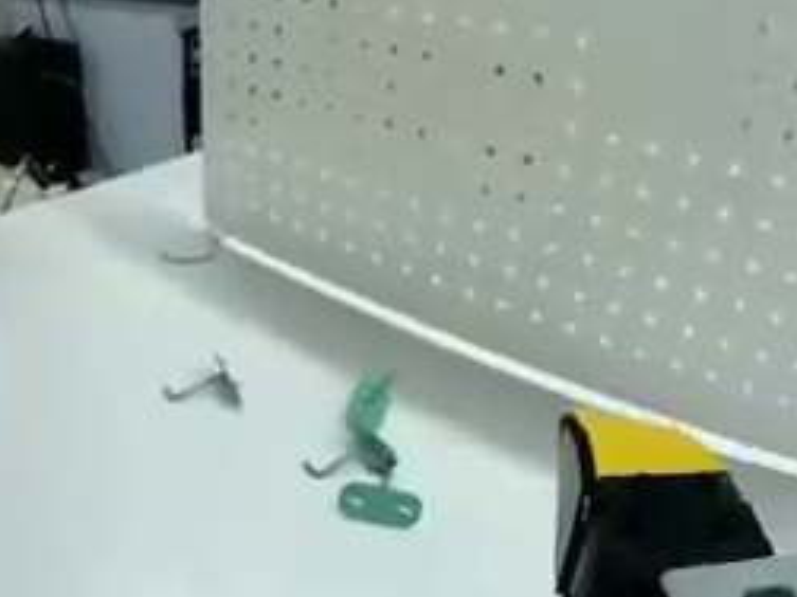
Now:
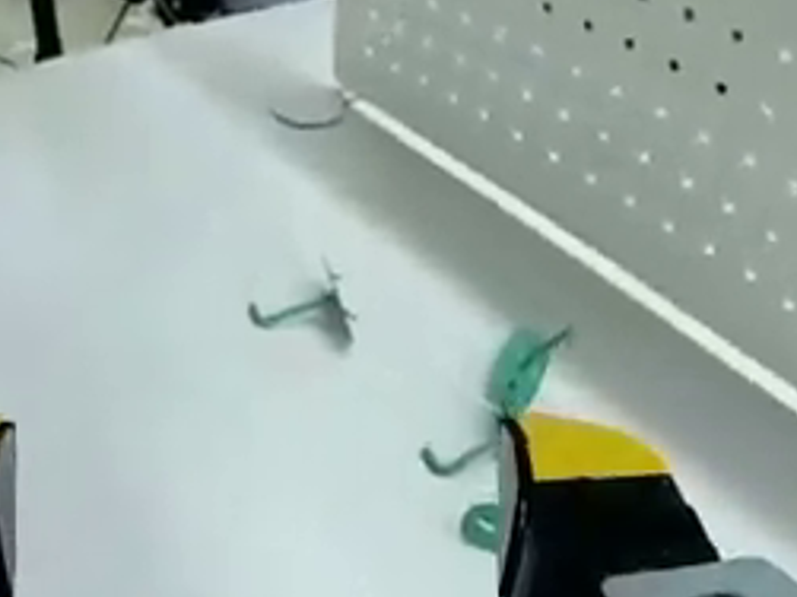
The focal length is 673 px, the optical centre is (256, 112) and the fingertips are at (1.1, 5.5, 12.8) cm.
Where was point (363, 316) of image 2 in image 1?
[247, 385]
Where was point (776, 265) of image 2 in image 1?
[620, 327]
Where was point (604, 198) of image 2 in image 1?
[449, 293]
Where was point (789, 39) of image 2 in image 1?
[591, 163]
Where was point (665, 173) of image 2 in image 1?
[493, 268]
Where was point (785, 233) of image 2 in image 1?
[623, 303]
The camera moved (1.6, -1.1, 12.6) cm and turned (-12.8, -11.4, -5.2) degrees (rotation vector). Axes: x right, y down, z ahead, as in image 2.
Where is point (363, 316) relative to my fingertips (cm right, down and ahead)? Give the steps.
Match in image 1: (247, 385)
Lens distortion: too large to triangulate
Depth ≈ 30.8 cm
Right of the camera ≈ 5.1 cm
Down from the camera ≈ 9.7 cm
From the fingertips = (right, down, depth) − fingertips = (5.1, 9.7, 30.8) − (1.1, 5.5, 12.8) = (4.0, 4.2, 18.0) cm
Is that point where the fingertips would close? no
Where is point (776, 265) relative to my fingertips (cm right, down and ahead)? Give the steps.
Match in image 1: (620, 327)
Lens distortion: too large to triangulate
Depth ≈ 23.7 cm
Right of the camera ≈ 24.1 cm
Down from the camera ≈ 7.1 cm
From the fingertips = (right, down, depth) − fingertips = (24.1, 7.1, 23.7) − (1.1, 5.5, 12.8) = (23.0, 1.6, 10.9) cm
Is that point where the fingertips would close? no
